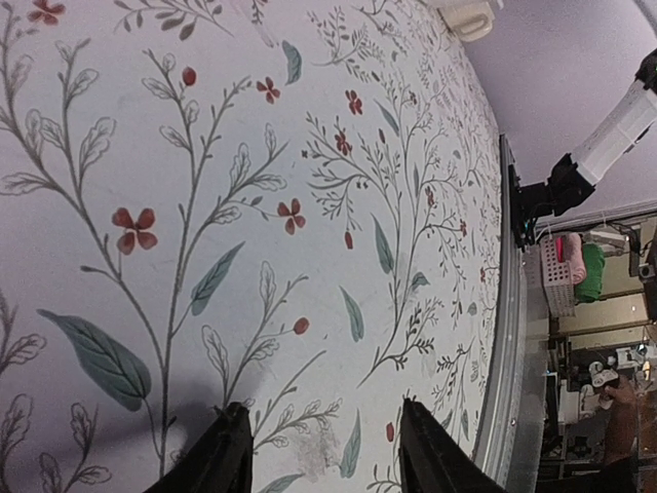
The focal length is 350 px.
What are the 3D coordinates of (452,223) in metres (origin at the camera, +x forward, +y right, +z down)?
(0.275, 0.104, -0.015)

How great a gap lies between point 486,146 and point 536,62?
29.7 centimetres

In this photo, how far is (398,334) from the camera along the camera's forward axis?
18.0 cm

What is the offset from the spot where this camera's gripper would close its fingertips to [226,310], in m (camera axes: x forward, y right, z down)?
(0.010, -0.031, -0.030)

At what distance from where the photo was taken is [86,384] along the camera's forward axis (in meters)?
0.067

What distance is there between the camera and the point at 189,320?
93mm

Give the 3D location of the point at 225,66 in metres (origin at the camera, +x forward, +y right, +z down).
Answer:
(0.119, -0.039, -0.067)

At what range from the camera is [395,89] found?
24.0 centimetres

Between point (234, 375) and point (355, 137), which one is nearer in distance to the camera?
point (234, 375)

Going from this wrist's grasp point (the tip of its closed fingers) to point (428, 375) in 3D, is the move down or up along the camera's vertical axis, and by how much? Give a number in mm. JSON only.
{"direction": "down", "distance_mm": 31}

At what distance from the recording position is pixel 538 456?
58.2cm

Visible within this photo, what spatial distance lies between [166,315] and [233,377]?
2.9cm

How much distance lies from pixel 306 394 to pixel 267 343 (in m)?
0.027

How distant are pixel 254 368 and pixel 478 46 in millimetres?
724

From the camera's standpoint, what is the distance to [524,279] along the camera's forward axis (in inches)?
20.51

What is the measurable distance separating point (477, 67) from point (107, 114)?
0.731 meters

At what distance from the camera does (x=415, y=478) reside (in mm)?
78

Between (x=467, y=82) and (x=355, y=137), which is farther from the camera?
(x=467, y=82)

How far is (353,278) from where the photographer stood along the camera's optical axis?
0.156 metres

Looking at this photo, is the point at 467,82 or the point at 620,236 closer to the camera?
the point at 467,82

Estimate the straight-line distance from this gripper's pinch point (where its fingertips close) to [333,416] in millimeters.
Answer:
41

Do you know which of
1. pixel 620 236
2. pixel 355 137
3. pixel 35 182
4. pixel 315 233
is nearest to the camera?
pixel 35 182

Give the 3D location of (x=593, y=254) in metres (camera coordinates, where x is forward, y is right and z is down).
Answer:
(0.763, 0.732, 0.035)

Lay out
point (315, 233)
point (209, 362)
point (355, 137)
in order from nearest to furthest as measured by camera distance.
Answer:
point (209, 362)
point (315, 233)
point (355, 137)

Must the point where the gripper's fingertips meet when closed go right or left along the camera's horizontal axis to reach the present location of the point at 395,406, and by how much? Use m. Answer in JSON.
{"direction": "right", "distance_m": 0.036}

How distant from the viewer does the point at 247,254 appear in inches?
4.51

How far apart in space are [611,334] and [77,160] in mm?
4672
